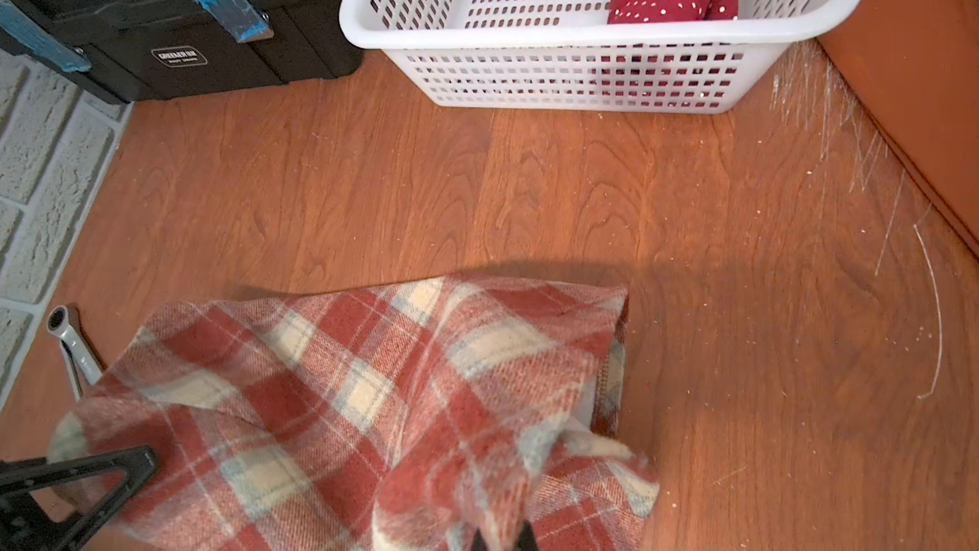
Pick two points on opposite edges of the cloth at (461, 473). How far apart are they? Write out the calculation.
Real size ~ 36.9 cm
Opposite edges: (153, 477), (650, 472)
Size in the image = sqrt((650 - 153)**2 + (477 - 472)**2) = 497 px
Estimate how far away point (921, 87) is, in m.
0.282
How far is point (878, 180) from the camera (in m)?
0.286
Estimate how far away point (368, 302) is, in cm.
35.0
